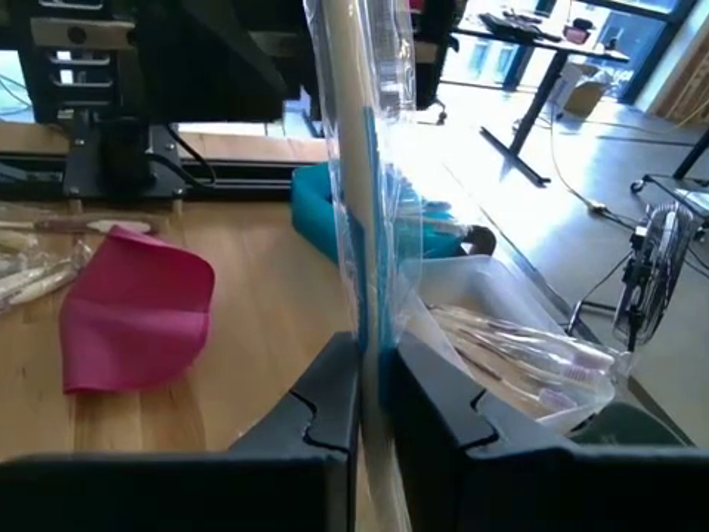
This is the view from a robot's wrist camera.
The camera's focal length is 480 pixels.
What depth does the camera see the wrapped toothbrush at pixel (364, 319) at in centimeters? Reply in plain English.
Answer:
Approximately 9 centimeters.
is the spot at pixel (624, 48) behind the spot at pixel (12, 426) depth-wise
True or false?
Answer:
true
How far apart are the spot at pixel (573, 170) and the spot at pixel (12, 426) in real space, point to point in centimeters? Reply in plain English.
Answer:
Somewhere around 360 centimeters.
Is the gap between the camera and the spot at pixel (40, 244) smaller than 20 centimeters? True or false?
Answer:
false
